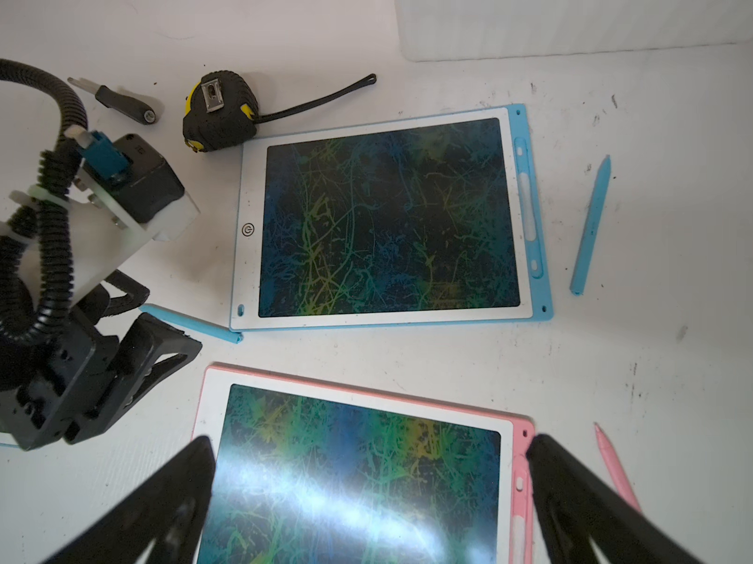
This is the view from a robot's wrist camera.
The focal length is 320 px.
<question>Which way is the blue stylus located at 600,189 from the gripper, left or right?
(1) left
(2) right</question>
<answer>2</answer>
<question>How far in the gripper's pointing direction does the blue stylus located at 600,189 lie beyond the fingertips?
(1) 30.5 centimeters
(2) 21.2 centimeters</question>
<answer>2</answer>
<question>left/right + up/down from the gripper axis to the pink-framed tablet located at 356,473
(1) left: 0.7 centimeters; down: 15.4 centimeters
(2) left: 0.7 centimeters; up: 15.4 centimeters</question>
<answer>1</answer>
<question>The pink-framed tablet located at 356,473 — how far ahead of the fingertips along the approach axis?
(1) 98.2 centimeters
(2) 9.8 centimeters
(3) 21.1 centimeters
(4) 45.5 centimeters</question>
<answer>2</answer>
